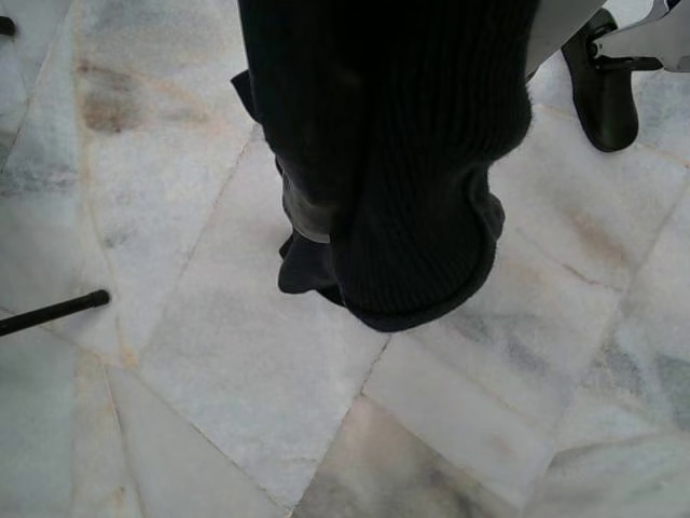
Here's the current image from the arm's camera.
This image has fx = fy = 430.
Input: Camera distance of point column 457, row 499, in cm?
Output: 65.2 centimetres
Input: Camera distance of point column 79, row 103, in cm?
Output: 62.5 centimetres
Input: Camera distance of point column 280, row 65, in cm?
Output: 7.9 centimetres
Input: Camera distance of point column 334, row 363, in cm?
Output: 64.0 centimetres
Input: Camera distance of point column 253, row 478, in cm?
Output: 66.4 centimetres
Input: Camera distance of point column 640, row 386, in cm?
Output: 62.9 centimetres
